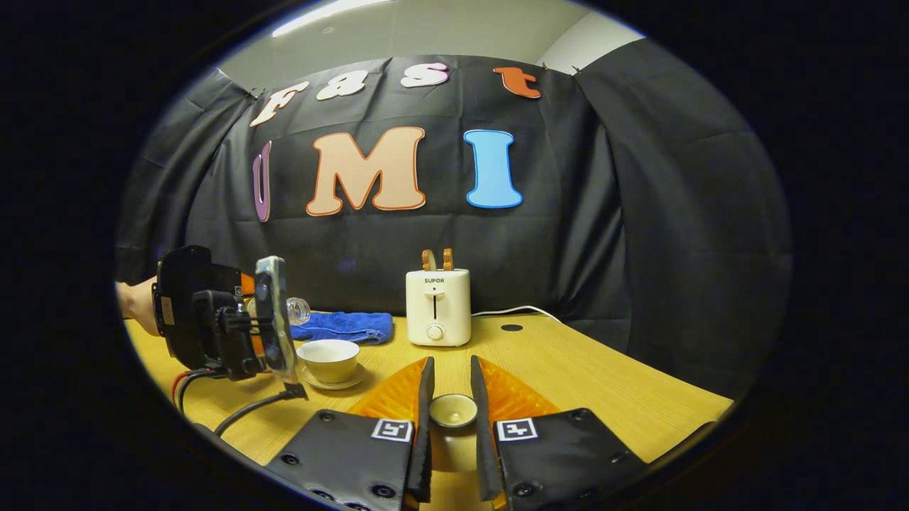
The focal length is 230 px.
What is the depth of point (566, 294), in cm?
65.8
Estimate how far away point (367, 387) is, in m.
0.260
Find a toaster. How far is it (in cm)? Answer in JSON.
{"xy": [438, 306], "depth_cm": 42.5}
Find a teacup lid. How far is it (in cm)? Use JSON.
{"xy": [453, 409], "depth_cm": 9.2}
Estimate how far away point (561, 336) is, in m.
0.450
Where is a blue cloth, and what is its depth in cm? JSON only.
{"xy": [344, 327], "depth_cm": 46.0}
